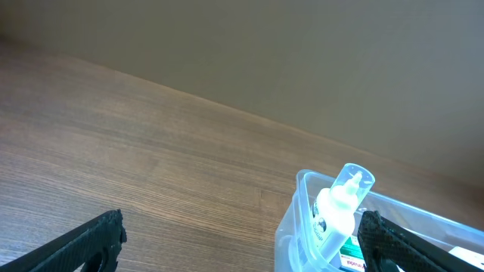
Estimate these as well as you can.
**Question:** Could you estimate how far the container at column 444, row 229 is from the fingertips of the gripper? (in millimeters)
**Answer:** Around 338 mm to the container at column 444, row 229.

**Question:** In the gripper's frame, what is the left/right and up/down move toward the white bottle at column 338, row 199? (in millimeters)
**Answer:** Go 89 mm to the right and 80 mm down.

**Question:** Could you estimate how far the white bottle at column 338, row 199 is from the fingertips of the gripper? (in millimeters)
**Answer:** Around 161 mm to the white bottle at column 338, row 199.

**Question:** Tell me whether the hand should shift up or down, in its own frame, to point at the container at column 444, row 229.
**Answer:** In the tool frame, the vertical direction toward the container at column 444, row 229 is down.

